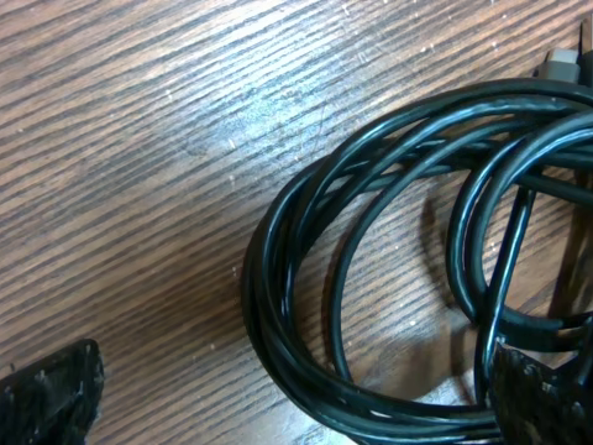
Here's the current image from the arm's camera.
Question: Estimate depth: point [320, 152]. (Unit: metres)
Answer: Around 0.123 metres.

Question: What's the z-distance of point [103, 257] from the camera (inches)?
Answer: 4.7 inches or so.

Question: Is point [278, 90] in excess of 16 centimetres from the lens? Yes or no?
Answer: no

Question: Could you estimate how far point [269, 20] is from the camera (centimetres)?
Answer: About 12.0 centimetres.

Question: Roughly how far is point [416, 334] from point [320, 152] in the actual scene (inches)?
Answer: About 2.6 inches, straight-line.

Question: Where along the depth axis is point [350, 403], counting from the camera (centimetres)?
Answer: Roughly 10.5 centimetres.

